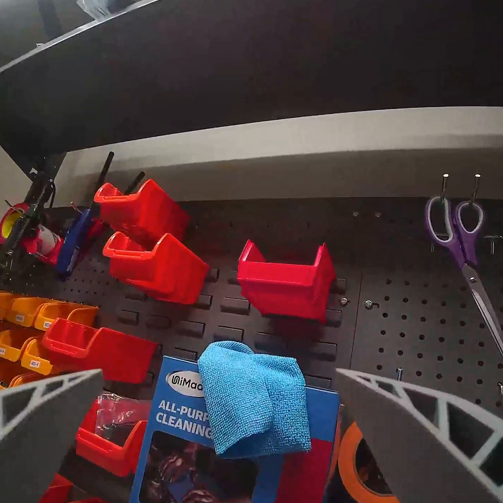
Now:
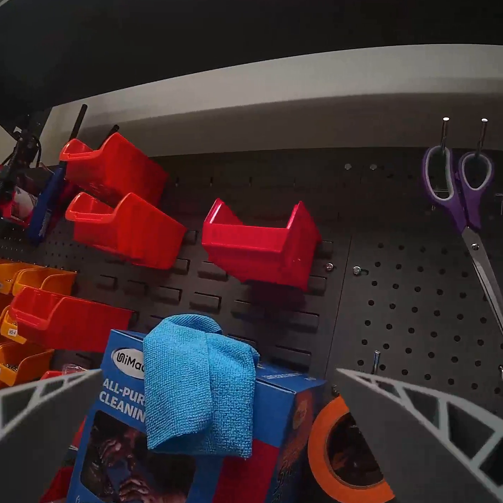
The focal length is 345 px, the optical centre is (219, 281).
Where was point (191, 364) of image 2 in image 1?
[247, 377]
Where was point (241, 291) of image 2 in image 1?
[263, 323]
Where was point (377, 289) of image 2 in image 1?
[388, 320]
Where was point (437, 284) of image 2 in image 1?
[440, 314]
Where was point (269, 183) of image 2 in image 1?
[285, 228]
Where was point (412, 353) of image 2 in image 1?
[422, 375]
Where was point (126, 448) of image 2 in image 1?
[187, 462]
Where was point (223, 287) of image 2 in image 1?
[246, 320]
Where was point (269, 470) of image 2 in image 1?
[323, 470]
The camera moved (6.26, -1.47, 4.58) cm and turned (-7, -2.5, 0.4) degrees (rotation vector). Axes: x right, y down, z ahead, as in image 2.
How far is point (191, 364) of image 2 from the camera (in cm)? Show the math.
In image 1: (247, 377)
Lens distortion: small
With the camera's turn undone = (247, 377) rotated by (7, 2.5, -0.4) degrees = (262, 333)
Parallax in x = 262 − 191 = 71 px
Pixels from centre = 262 − 219 = 43 px
Depth = (focal length × move right − pixels from centre × move ahead) ÷ parallax = (345 × 6.26 − 43 × 4.58) ÷ 71 = (2159.7 − 196.94) ÷ 71 = 1962.76 ÷ 71 = 27.6 cm
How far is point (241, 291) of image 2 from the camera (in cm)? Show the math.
In image 1: (263, 323)
Lens distortion: small
With the camera's turn undone = (263, 323) rotated by (7, 2.5, -0.4) degrees = (278, 280)
Parallax in x = 278 − 241 = 37 px
Pixels from centre = 278 − 219 = 59 px
Depth = (focal length × move right − pixels from centre × move ahead) ÷ parallax = (345 × 6.26 − 59 × 4.58) ÷ 37 = (2159.7 − 270.22) ÷ 37 = 1889.48 ÷ 37 = 51.1 cm
